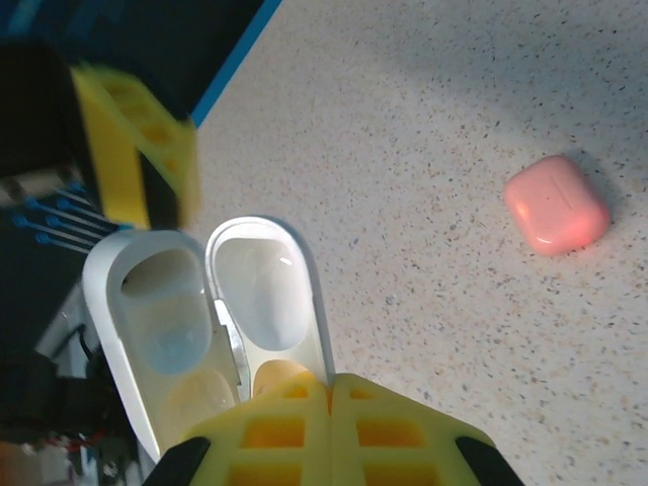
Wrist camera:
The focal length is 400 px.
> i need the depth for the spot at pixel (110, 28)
Approx. 554 millimetres
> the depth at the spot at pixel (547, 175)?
Approx. 236 millimetres
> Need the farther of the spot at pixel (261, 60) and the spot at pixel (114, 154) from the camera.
The spot at pixel (261, 60)
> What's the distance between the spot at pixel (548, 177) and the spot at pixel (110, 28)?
Approx. 602 millimetres
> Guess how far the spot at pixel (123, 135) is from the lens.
Approx. 121 millimetres
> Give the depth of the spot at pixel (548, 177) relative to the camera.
Approx. 235 millimetres
